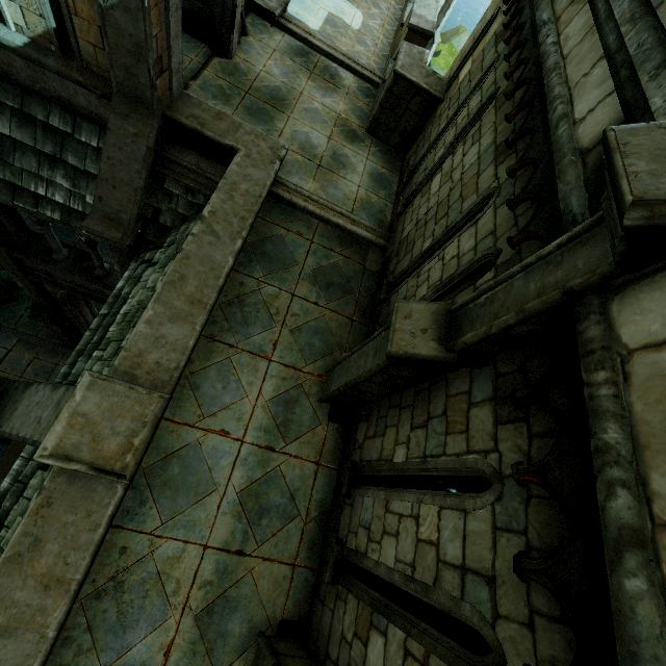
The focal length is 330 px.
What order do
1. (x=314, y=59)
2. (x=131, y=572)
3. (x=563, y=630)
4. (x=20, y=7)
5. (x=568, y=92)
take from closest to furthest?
(x=563, y=630), (x=568, y=92), (x=131, y=572), (x=20, y=7), (x=314, y=59)

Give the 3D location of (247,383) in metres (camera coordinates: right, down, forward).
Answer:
(-1.31, 0.77, 5.09)

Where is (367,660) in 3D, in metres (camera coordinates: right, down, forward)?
(0.31, 2.94, 2.99)

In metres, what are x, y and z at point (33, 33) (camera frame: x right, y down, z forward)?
(-4.48, -4.48, 4.99)

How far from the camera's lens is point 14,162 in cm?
604

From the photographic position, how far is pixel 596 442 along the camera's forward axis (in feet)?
5.50

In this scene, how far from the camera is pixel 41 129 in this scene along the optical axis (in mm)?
5844

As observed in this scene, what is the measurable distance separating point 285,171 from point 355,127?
2725mm

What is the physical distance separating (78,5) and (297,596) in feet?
27.7

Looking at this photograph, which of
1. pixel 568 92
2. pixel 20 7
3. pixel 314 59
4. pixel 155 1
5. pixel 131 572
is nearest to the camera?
pixel 568 92

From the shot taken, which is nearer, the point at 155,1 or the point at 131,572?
the point at 131,572

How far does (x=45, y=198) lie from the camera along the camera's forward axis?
20.7ft

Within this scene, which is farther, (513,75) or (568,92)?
(513,75)

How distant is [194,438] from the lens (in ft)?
14.9

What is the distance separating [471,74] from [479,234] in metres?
4.39

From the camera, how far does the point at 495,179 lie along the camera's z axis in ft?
13.2

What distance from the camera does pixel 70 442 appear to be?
3.37 metres

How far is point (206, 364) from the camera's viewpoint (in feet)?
16.3

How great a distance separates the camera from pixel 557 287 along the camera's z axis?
2.22 m

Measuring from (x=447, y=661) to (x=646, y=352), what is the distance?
7.70 feet

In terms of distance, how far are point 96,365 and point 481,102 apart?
7.33 meters

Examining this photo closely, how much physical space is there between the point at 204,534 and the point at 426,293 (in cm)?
425
